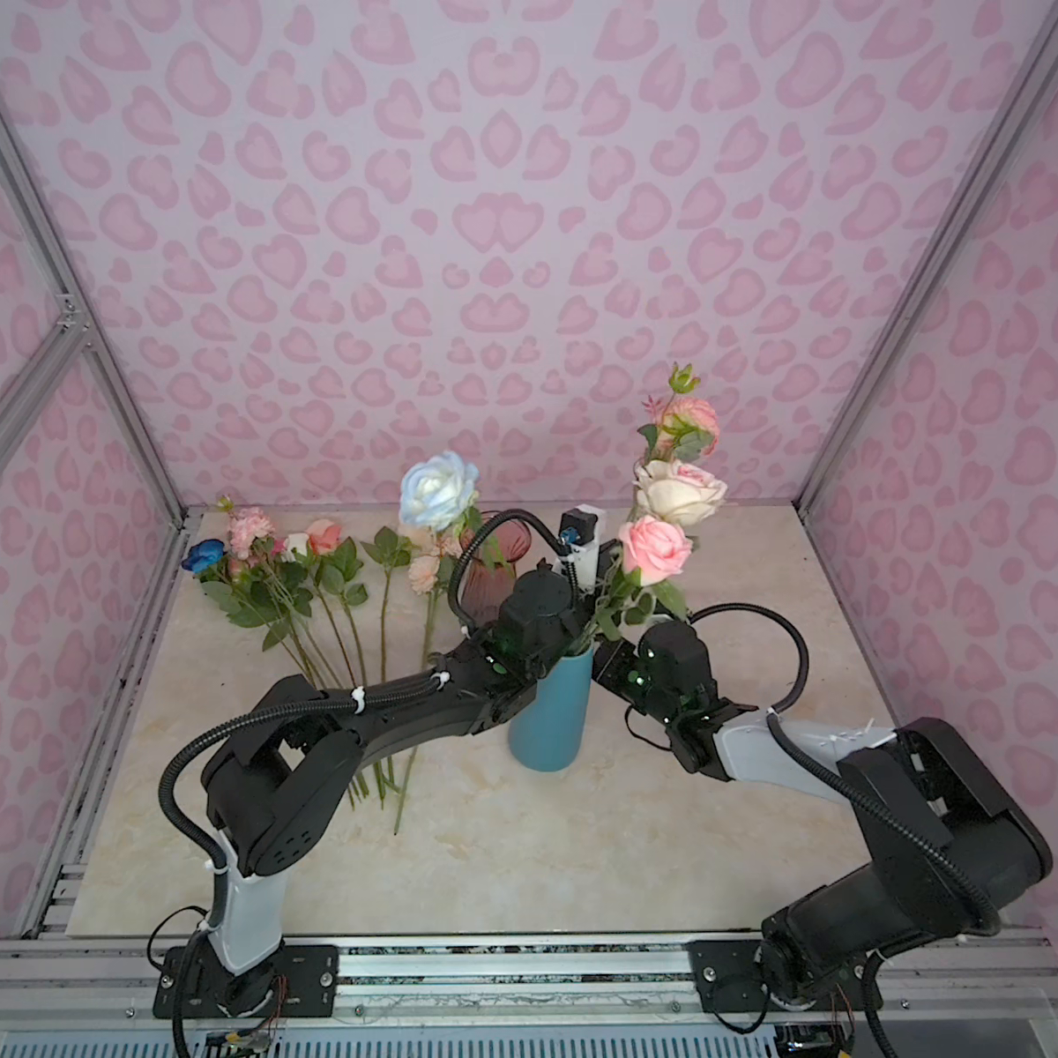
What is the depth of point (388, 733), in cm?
53.7
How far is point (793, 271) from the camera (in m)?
0.94
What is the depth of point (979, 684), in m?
0.88
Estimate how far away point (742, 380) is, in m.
1.07
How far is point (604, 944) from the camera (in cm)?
77.9
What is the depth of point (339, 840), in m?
0.85
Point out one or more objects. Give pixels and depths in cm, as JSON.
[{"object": "pink peony flower stem", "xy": [248, 525], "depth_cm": 104.8}, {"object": "dark blue small flower", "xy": [206, 555], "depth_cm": 107.3}]
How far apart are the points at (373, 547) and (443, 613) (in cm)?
17.4
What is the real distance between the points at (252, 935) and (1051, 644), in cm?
93.7
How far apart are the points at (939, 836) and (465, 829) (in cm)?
54.4
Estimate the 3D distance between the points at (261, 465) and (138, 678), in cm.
42.0
